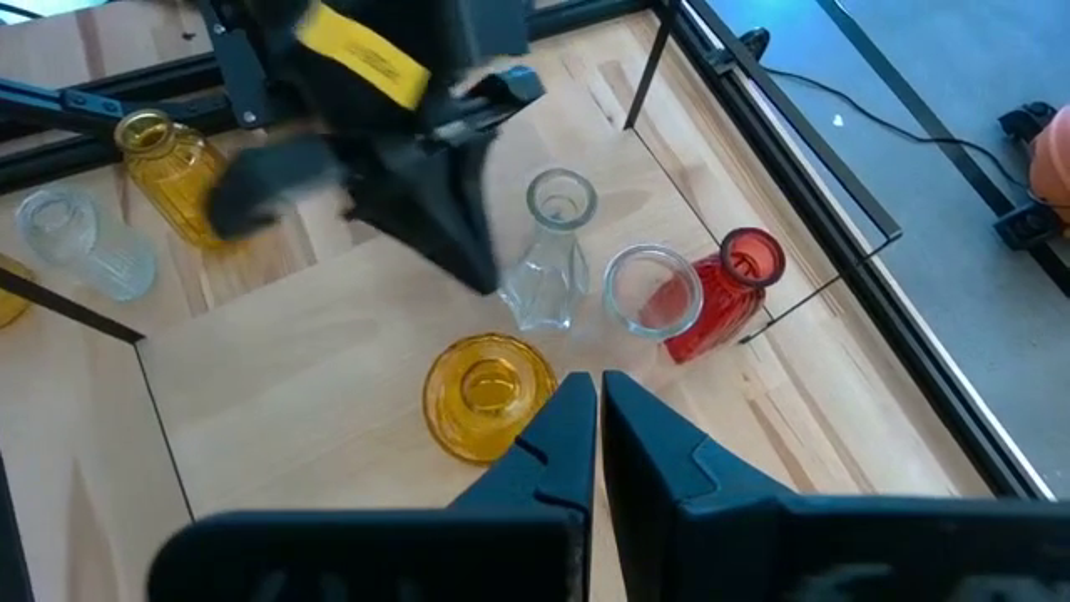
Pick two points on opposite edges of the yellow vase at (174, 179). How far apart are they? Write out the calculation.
Actual size ≈ 5.6 cm
Edge pixels: (150, 201), (214, 147)
Size in the image = sqrt((214 - 150)^2 + (201 - 147)^2) = 84 px
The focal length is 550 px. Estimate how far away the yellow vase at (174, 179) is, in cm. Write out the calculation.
Distance from the camera = focal length * actual size / size in the image = 550 * 5.6 / 84 = 36.7 cm
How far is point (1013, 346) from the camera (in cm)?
142.6
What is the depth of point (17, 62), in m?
0.48
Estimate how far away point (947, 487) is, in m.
0.42
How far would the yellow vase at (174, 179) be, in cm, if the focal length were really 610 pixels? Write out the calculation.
Distance from the camera = focal length * actual size / size in the image = 610 * 5.6 / 84 = 40.7 cm
